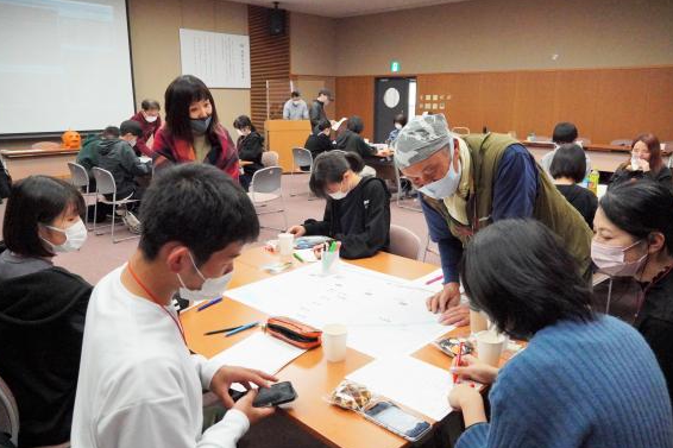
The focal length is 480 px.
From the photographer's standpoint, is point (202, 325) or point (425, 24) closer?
point (202, 325)

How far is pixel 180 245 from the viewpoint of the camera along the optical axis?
948 millimetres

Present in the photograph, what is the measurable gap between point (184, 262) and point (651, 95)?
9.08 metres

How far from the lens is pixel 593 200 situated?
291cm

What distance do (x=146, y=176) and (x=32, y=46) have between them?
3.56 metres

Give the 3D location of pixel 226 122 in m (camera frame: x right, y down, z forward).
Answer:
(-2.30, -2.11, 10.05)

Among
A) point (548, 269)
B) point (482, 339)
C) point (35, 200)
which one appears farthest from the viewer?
point (35, 200)

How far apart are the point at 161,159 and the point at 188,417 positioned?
7.01 feet

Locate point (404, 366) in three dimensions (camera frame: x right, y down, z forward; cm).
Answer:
(19, 41, 136)

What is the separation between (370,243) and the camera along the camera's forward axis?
239 cm

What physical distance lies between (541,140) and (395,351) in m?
7.12

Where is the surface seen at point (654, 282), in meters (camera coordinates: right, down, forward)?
(0.94, 0.17, 1.40)

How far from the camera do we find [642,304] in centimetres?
140

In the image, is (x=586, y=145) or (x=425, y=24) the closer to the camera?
(x=586, y=145)

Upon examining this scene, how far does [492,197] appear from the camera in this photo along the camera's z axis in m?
1.68

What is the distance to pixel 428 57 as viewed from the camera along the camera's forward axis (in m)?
10.2

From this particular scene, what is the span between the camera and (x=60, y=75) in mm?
7418

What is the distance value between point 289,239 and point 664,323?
5.11 feet

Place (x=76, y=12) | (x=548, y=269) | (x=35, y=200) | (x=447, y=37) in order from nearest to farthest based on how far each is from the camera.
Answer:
(x=548, y=269), (x=35, y=200), (x=76, y=12), (x=447, y=37)

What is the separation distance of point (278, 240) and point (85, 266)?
2.77m

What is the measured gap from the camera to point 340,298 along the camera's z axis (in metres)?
1.83

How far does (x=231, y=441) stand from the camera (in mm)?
1070

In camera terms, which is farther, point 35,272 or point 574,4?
point 574,4
